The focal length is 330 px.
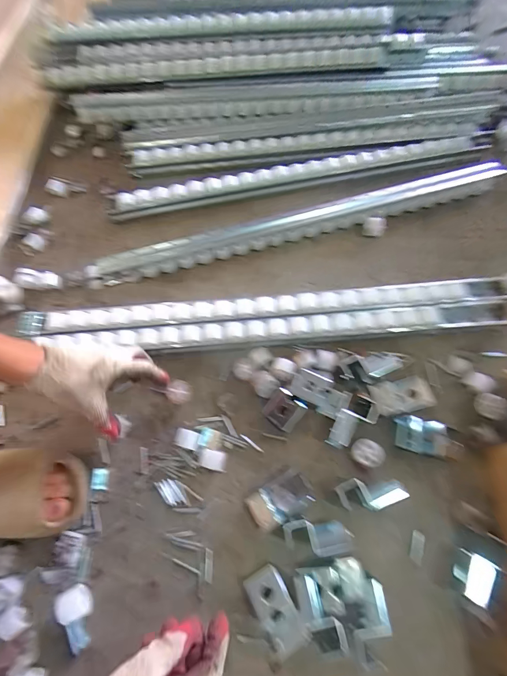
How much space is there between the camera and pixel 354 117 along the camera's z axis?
0.71 m

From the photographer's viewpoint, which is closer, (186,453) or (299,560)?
(299,560)

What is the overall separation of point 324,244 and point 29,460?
602 mm

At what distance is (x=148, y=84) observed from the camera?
30.86 inches

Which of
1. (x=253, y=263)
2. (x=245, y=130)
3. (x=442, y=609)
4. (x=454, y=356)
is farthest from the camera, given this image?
(x=245, y=130)

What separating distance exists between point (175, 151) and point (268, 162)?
0.21 metres

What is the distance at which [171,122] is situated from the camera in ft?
2.52

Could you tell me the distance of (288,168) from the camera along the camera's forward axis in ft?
2.21

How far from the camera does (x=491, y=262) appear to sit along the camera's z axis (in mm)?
627

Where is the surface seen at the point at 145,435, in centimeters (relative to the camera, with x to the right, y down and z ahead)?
(-17.1, 15.4, 51.3)

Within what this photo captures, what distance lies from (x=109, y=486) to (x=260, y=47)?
38.54 inches

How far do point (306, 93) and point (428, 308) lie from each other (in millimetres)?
550

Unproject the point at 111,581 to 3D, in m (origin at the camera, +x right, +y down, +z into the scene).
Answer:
(-0.193, 0.330, 0.441)

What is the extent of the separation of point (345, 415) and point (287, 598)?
23.7 centimetres

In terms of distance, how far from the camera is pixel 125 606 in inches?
16.76

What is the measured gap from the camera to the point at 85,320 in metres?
0.56

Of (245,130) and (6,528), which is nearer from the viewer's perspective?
(6,528)

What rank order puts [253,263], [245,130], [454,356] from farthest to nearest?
1. [245,130]
2. [253,263]
3. [454,356]

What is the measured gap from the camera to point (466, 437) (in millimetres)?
486

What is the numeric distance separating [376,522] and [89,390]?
0.43 metres

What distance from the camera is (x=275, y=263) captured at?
0.63 meters

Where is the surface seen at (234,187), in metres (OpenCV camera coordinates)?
(-0.040, -0.311, 0.673)

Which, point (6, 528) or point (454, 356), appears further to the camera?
point (454, 356)
